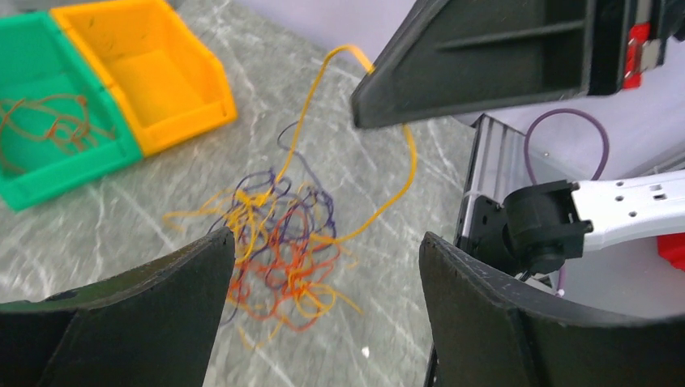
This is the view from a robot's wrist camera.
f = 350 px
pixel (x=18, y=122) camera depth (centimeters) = 37.7
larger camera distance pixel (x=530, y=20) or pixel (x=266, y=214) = pixel (x=266, y=214)
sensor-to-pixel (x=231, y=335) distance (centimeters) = 34.2
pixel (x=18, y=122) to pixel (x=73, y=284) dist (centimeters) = 19.9
